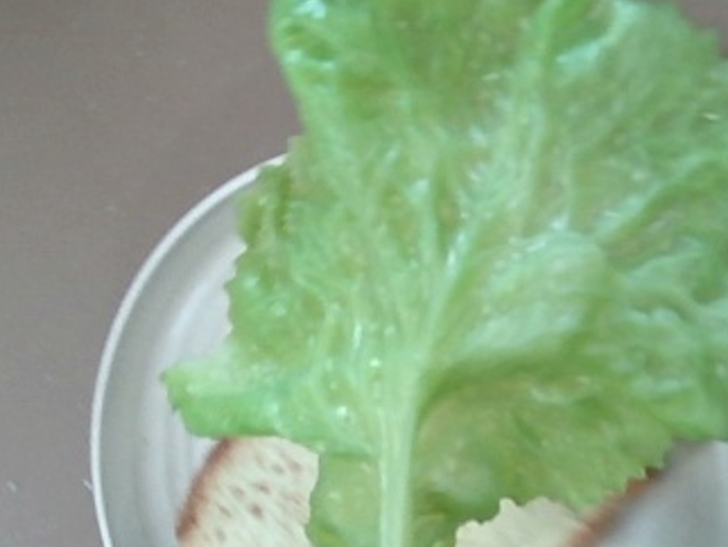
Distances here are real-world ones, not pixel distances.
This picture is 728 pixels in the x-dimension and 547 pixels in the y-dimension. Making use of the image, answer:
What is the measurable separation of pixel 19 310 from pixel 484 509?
226 millimetres

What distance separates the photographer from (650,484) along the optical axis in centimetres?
22.5

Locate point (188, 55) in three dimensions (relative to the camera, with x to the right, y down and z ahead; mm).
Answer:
(-57, -72, 301)

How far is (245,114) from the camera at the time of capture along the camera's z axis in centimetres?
29.2

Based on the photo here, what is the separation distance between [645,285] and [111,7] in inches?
8.89

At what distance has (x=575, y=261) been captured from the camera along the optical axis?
158 millimetres

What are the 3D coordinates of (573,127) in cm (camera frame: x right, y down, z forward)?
(3.9, -2.7, 16.1)

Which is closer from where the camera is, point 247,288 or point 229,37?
point 247,288

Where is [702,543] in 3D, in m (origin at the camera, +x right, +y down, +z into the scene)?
(0.088, 0.070, 0.216)

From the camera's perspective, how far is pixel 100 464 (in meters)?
0.289

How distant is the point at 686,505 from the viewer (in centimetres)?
21.8

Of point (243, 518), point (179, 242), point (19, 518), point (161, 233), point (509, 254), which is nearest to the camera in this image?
point (509, 254)

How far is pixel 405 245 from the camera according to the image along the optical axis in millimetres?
160

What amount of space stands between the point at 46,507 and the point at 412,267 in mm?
231

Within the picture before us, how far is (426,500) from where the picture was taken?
0.164 m

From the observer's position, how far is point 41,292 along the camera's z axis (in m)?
0.330

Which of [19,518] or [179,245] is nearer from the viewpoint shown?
[179,245]

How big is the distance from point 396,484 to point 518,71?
80mm

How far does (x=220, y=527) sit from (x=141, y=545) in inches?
1.97

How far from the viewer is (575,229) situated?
6.28 inches

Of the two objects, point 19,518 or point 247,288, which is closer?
point 247,288

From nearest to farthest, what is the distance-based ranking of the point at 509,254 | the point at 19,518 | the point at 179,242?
1. the point at 509,254
2. the point at 179,242
3. the point at 19,518

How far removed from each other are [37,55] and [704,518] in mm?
271
